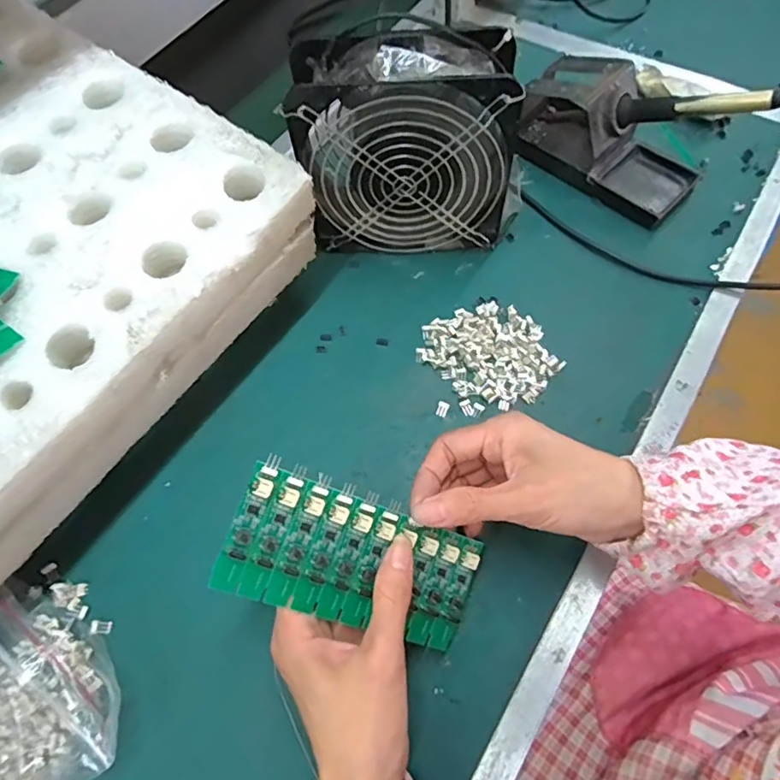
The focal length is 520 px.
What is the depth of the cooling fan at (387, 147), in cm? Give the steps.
Endpoints: (280, 108), (521, 108)
Physical size ≈ 17.6 cm
Apparent size = 521 − 280 = 241 px
Distance = focal length × physical size ÷ apparent size = 520 × 17.6 ÷ 241 = 38.0 cm
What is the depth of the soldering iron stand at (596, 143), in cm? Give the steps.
Endpoints: (527, 84), (698, 181)
Physical size ≈ 16.4 cm
Apparent size = √((698 − 527)² + (181 − 84)²) = 197 px
Distance = focal length × physical size ÷ apparent size = 520 × 16.4 ÷ 197 = 43.3 cm
